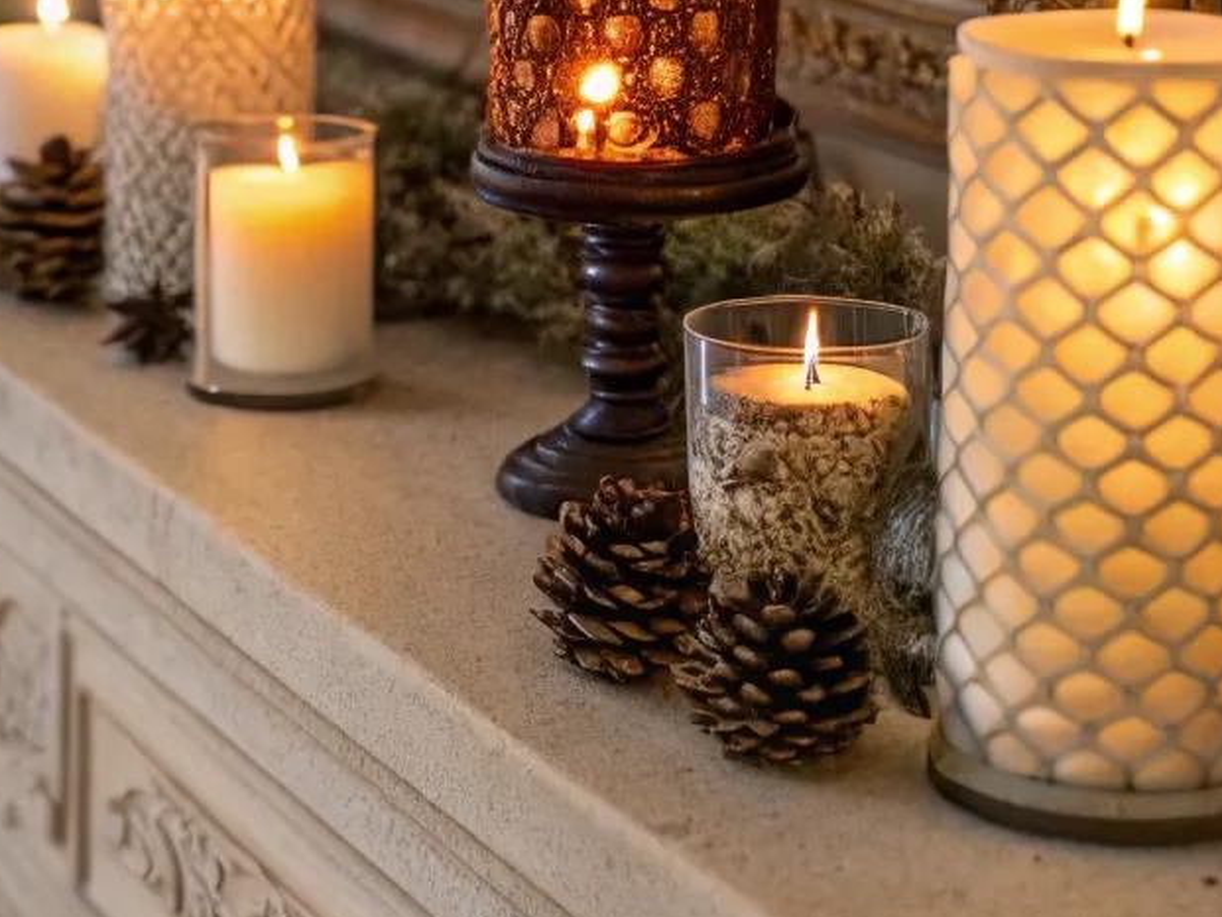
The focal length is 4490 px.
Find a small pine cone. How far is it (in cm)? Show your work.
Location: (622, 579)
Opposite edges: (605, 675), (638, 481)
Span in the image = √((638 − 605)² + (675 − 481)²) = 197 px
Physical span ≈ 5.2 cm
Distance from the camera = focal length × physical span ÷ span in the image = 4490 × 5.2 ÷ 197 = 118.5 cm
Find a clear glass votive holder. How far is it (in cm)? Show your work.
Location: (801, 431)
Opposite edges: (776, 571), (825, 302)
Span in the image = √((825 − 776)² + (571 − 302)²) = 273 px
Physical span ≈ 7.1 cm
Distance from the camera = focal length × physical span ÷ span in the image = 4490 × 7.1 ÷ 273 = 116.8 cm
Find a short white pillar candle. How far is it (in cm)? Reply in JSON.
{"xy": [1120, 414], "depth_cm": 107.6}
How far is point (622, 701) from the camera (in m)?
1.171
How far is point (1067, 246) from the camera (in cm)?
107.5
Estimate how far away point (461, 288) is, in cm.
150.1
